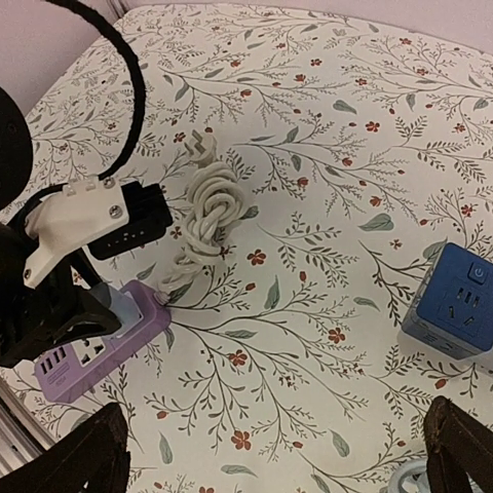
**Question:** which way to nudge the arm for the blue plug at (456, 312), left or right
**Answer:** Right

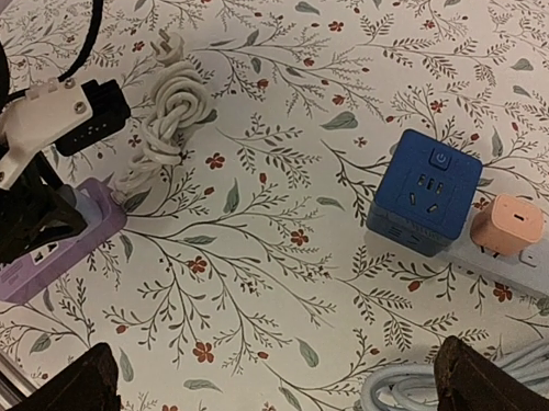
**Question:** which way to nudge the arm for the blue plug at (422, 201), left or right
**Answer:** Right

